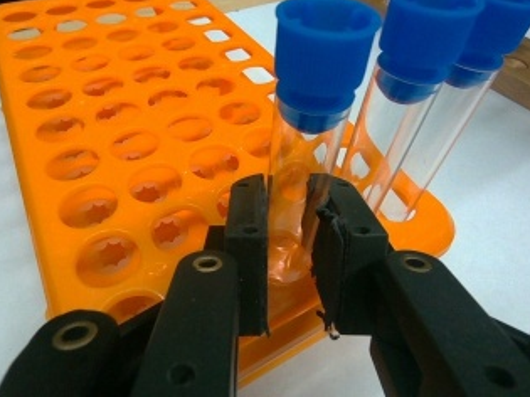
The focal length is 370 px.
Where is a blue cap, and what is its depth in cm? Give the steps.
Position in the image: (328, 24)
Opposite edges: (276, 62), (365, 65)
Size in pixels = √((365 - 276)² + (65 - 62)²) = 89 px
True size ≈ 1.5 cm
Distance = focal length · true size / size in pixels = 370 · 1.5 / 89 = 6.2 cm
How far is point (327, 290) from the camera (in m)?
0.082
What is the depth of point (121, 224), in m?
0.114
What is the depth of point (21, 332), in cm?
13.9
